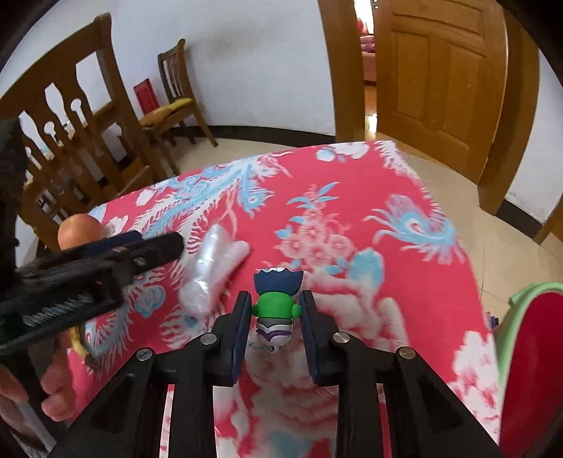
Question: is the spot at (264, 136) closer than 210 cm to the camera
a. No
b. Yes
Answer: b

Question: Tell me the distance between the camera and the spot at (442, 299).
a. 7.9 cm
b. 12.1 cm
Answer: b

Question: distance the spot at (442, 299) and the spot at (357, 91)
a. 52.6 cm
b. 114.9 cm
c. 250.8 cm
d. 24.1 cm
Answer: b

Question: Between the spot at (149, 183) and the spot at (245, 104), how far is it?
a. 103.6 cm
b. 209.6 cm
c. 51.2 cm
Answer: a

